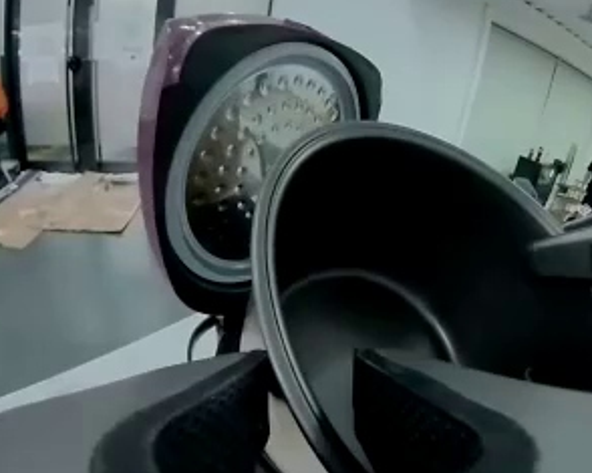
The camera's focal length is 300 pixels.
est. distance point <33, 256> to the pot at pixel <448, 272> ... 2.3 m
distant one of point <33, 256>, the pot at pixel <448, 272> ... point <33, 256>
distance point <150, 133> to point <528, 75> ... 4.7 m
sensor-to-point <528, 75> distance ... 3.0 m
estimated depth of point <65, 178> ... 2.5 m
